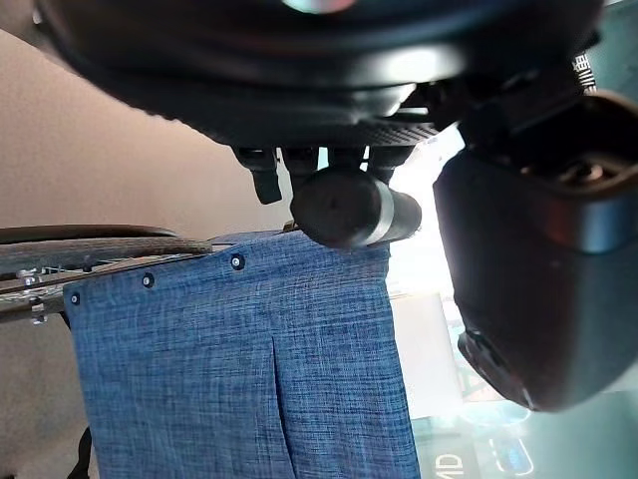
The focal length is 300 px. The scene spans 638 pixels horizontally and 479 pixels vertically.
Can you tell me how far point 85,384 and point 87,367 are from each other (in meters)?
0.023

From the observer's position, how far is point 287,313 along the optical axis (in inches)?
10.89

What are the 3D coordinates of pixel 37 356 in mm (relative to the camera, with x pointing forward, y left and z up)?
(568, 564, -201)

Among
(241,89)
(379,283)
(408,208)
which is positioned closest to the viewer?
(241,89)

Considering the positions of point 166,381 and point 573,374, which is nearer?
point 573,374

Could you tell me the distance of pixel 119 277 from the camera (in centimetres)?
35.7

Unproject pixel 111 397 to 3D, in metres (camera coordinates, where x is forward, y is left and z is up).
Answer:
(0.364, 0.269, -0.178)

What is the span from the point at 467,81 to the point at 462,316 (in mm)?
66

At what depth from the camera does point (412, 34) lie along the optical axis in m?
0.050

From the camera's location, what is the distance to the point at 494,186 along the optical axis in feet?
0.216

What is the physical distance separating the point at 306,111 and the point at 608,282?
2.85 inches

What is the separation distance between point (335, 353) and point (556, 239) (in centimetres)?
22.0

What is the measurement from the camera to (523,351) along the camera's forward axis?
0.078 m

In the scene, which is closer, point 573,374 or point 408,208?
point 573,374

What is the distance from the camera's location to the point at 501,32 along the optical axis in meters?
0.051

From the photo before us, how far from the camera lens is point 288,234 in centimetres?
28.1

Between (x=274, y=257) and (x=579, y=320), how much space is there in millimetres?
244

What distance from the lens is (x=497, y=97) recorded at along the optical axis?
0.060 metres

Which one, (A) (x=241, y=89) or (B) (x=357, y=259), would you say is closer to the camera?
(A) (x=241, y=89)

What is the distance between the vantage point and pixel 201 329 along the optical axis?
312 millimetres

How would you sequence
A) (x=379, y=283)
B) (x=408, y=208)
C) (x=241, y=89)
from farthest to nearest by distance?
(x=379, y=283) → (x=408, y=208) → (x=241, y=89)

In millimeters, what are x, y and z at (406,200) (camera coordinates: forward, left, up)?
(137, -34, 23)

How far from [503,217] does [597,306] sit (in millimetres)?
27
